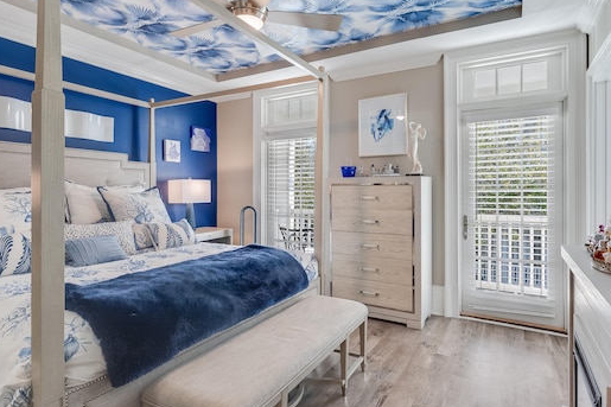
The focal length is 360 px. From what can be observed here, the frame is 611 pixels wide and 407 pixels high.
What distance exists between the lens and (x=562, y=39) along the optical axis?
2.84 metres

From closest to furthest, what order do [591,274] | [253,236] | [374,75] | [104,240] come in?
[591,274]
[104,240]
[374,75]
[253,236]

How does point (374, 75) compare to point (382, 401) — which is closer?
point (382, 401)

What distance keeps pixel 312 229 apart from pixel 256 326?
2312mm

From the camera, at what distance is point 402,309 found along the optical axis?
10.5 feet

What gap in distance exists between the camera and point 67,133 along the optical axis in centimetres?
321

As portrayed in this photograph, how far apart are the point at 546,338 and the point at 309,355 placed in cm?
229

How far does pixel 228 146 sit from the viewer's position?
4.80 metres

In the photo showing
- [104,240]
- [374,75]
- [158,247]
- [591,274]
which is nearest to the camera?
[591,274]

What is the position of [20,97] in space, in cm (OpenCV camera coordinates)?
(-229, -85, 300)

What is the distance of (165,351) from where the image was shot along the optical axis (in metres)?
1.52

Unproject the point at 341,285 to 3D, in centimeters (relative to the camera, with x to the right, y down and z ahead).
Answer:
(35, 80, 354)

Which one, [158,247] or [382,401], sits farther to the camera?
[158,247]

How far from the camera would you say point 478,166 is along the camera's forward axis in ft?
10.7

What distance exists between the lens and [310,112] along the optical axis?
4.26m

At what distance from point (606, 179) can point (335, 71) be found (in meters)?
2.61

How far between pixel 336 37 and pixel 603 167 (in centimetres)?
236

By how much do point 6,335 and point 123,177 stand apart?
2.53m

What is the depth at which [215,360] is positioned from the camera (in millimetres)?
1584

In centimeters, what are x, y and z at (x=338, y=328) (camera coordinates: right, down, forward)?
(19, 69, 200)

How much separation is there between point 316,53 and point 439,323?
112 inches

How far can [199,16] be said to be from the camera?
291cm
